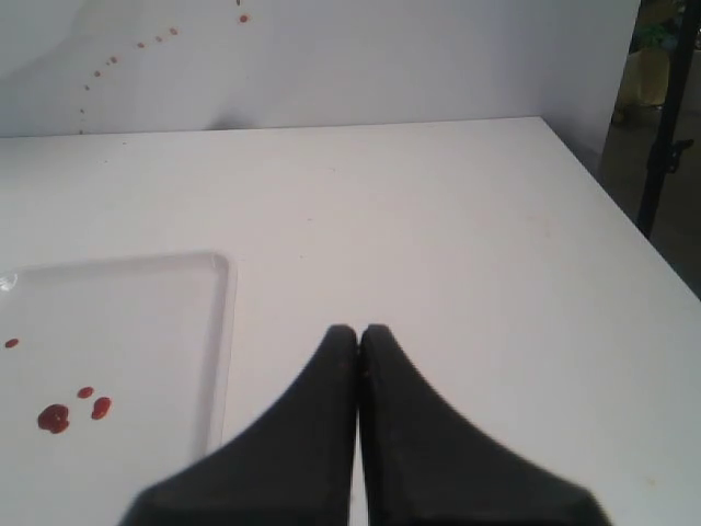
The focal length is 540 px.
which nearer the tray at (x=165, y=279) or the spot at pixel (x=586, y=173) - the tray at (x=165, y=279)
the spot at pixel (x=502, y=460) compared to the spot at pixel (x=434, y=146), nearer - the spot at pixel (x=502, y=460)
stand pixel - (x=668, y=122)
line length the spot at pixel (x=559, y=293) to the spot at pixel (x=46, y=198) - 52 centimeters
